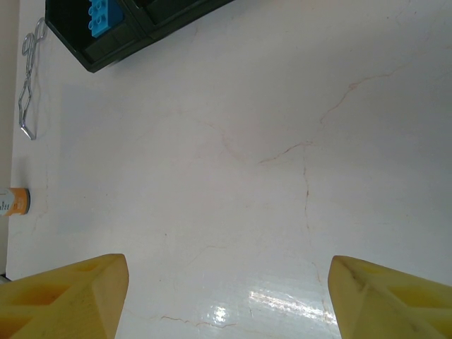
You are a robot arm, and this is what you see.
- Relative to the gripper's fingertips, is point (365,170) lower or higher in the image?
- In the image, point (365,170) appears higher than the gripper's fingertips.
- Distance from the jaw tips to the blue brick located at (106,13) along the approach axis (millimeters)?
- Estimated 259 mm.
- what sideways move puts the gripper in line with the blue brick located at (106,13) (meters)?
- 0.127 m left to line up with the blue brick located at (106,13).
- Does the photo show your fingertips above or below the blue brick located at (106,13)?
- The fingertips appear below the blue brick located at (106,13) in the photo.
